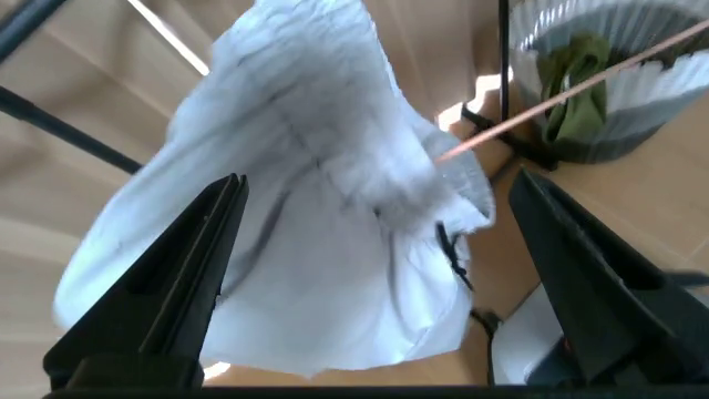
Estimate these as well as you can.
Question: What's the depth to the spot at pixel (630, 37)?
Answer: 1.031 meters

Question: How far away from the viewer does the spot at pixel (120, 120) sit?
Answer: 0.624 meters

Question: Distance of the spot at pixel (675, 144) from the lens?
Answer: 1.074 meters

Question: How far does the spot at pixel (431, 72) lie from the point of view of this shot?
Answer: 1.086 meters

Question: I want to know how far the spot at pixel (120, 120) is from the spot at pixel (636, 196).
Answer: 1.319 meters

Question: Please report the distance between the lens and the spot at pixel (636, 196).
Answer: 1.062 meters

Question: How far off is the spot at pixel (645, 210) from whoever took this picture?
Answer: 1.040 meters

